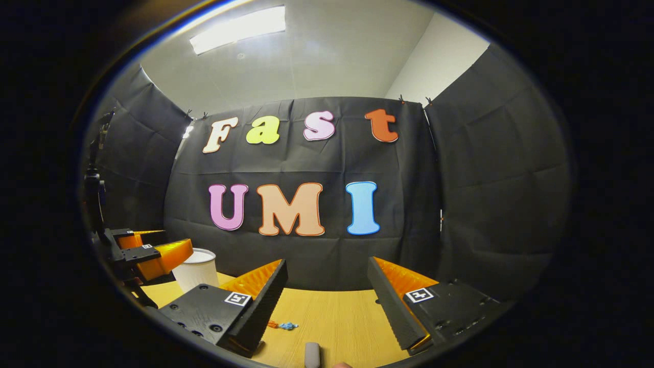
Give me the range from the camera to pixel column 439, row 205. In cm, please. 75.5 cm
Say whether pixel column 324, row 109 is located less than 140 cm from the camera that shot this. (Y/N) Y
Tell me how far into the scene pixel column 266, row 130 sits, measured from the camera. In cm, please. 90.7 cm
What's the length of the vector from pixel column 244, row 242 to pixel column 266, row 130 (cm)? 74.9 cm
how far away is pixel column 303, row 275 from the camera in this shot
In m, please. 0.692 m
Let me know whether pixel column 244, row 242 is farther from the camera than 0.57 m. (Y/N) Y
